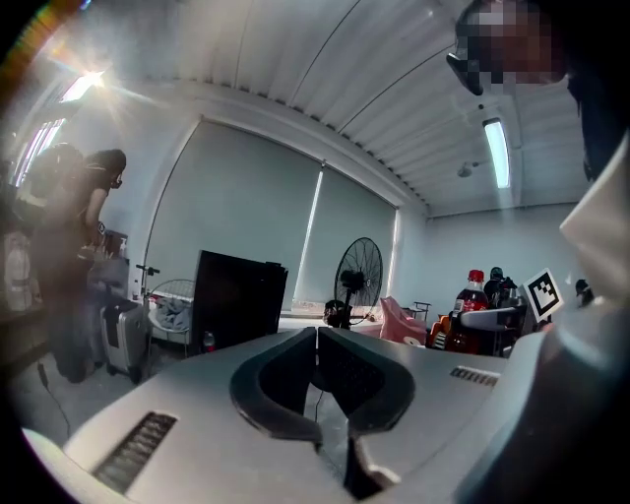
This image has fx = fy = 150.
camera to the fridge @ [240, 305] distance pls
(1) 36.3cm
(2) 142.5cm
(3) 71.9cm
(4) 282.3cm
3
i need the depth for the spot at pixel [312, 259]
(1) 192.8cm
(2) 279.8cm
1
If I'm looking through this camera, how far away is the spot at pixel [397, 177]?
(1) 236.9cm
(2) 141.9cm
1
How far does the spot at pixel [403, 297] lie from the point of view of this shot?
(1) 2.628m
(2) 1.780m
1
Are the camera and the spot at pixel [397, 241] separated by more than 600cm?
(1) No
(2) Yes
1
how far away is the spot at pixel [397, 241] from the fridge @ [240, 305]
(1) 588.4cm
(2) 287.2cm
2
